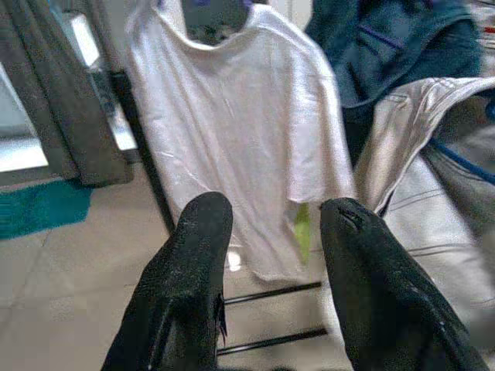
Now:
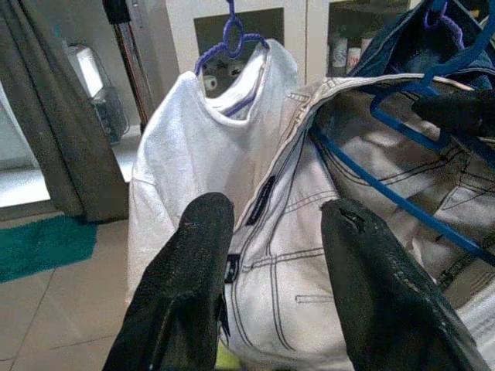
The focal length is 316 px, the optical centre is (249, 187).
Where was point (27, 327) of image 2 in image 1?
[25, 280]
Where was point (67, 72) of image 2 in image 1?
[57, 36]
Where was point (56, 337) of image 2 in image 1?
[52, 290]
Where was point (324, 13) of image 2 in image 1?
out of view
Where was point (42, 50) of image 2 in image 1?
[32, 13]
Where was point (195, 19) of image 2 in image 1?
out of view
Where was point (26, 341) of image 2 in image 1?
[24, 292]
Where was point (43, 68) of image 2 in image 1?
[33, 31]
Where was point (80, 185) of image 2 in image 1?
[74, 150]
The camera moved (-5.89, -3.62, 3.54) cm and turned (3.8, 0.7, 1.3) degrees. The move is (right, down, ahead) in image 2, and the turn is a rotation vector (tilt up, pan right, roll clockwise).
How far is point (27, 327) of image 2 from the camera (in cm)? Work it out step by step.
In image 1: (25, 280)
Lens distortion: small
Without the rotation = (25, 280) rotated by (-3.8, -0.7, -1.3) degrees = (16, 310)
Disparity in y = 310 - 327 = -17 px
Pixels from centre = 310 - 187 = 123 px
Depth = (focal length × move down - pixels from centre × move ahead) / disparity = (316 × (-3.62) - 123 × 3.54) / (-17) = (-1143.92 - 435.42) / (-17) = -1579.34 / (-17) = 92.9 cm
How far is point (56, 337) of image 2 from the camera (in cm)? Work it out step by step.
In image 1: (52, 290)
Lens distortion: small
Without the rotation = (52, 290) rotated by (-3.8, -0.7, -1.3) degrees = (44, 319)
Disparity in y = 319 - 337 = -18 px
Pixels from centre = 319 - 187 = 132 px
Depth = (focal length × move down - pixels from centre × move ahead) / disparity = (316 × (-3.62) - 132 × 3.54) / (-18) = (-1143.92 - 467.28) / (-18) = -1611.2 / (-18) = 89.5 cm
